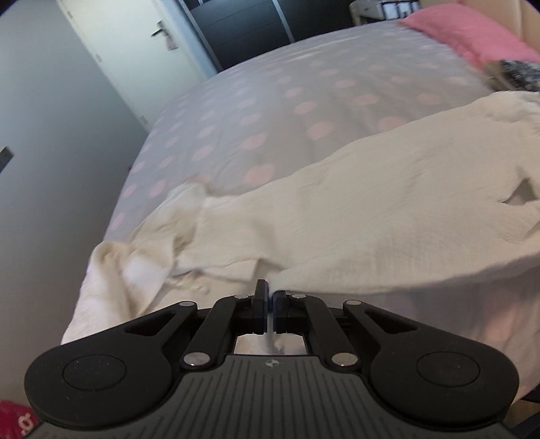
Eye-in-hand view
The surface at x=97, y=385 is at a depth of 4 cm.
Looking through the camera, the surface at x=266, y=262 is about 37 cm away.
The photo places the surface at x=133, y=73 at a depth of 190 cm.
